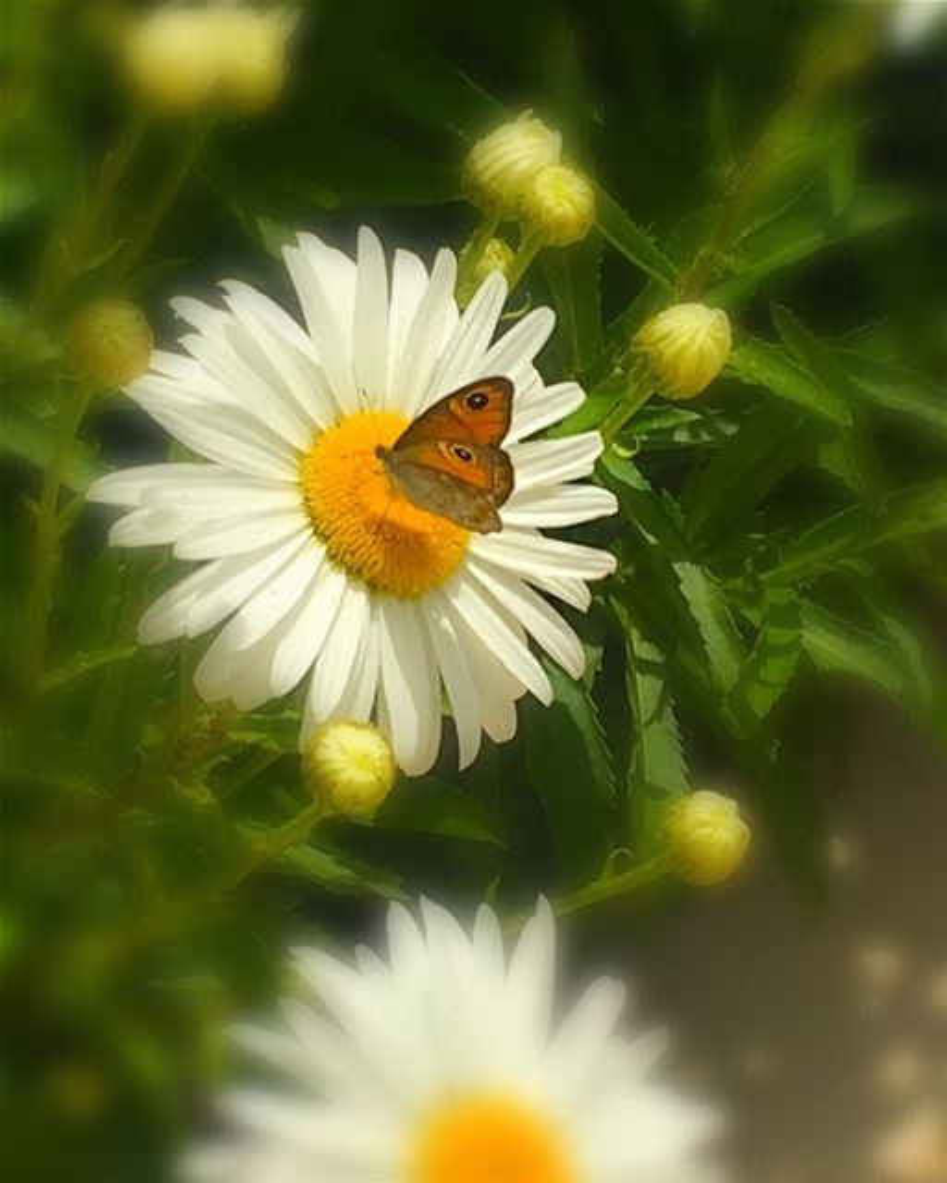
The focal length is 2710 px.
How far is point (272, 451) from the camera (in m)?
0.319
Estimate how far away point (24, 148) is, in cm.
32.0
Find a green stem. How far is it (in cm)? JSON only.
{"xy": [49, 535], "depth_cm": 30.0}
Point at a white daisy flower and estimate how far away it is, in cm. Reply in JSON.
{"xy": [344, 507], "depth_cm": 32.0}
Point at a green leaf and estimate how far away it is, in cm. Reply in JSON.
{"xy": [650, 732], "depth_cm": 39.3}
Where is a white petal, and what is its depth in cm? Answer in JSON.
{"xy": [372, 320], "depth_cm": 32.6}
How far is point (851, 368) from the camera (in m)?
0.401
